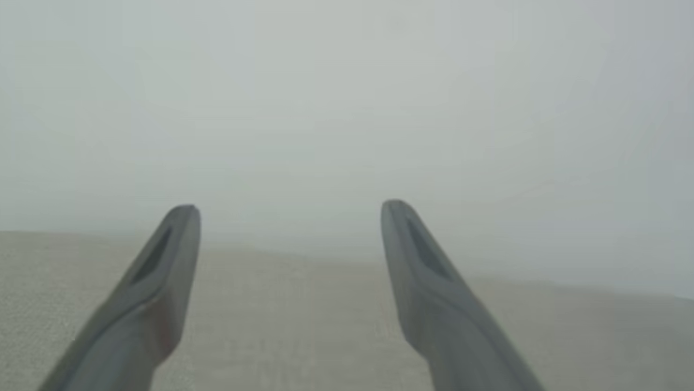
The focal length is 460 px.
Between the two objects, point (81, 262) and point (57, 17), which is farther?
point (57, 17)

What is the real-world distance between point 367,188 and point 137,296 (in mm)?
592

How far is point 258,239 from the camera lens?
0.681 metres

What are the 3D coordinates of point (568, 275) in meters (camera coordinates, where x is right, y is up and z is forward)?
(0.353, -0.127, 0.763)

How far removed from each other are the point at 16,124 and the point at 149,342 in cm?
65.9

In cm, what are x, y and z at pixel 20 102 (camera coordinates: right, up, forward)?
(-42.8, 12.2, 56.6)

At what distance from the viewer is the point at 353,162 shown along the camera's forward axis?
64.5 cm

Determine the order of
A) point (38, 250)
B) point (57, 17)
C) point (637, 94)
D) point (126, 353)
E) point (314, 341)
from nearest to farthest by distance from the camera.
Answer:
point (126, 353) < point (314, 341) < point (38, 250) < point (57, 17) < point (637, 94)

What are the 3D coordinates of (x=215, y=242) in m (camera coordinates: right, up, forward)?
(-0.195, -0.069, 0.674)

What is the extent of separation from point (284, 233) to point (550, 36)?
0.447m

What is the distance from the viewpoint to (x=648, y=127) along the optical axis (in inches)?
26.44

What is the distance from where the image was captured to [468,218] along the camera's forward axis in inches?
27.53

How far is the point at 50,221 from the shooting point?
640 mm

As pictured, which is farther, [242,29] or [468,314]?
[242,29]

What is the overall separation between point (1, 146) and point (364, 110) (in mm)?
497

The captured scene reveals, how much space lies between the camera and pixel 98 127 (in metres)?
0.590

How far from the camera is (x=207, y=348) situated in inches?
13.84

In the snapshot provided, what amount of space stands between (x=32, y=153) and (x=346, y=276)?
464 millimetres

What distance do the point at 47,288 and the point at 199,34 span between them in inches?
13.33

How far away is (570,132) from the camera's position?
2.168 ft

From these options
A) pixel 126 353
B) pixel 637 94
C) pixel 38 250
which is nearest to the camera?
pixel 126 353

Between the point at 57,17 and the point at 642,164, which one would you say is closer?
the point at 57,17

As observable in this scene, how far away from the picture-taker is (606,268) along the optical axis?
2.517 ft
